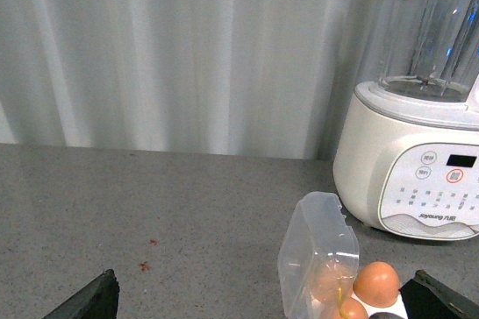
1. how much do we translate the arm in the plane perpendicular to the gripper's axis to target the egg at 376,285
right by 5.1 in, down by 6.2 in
2. Compared with the jaws, is the box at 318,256 on the left or the right?
right
3. Report the distance the egg at 376,285 lies ahead of the fingertips along the gripper's heading.
~6.8 in
4. Give the depth of the box relative to the camera.
~10.1 in
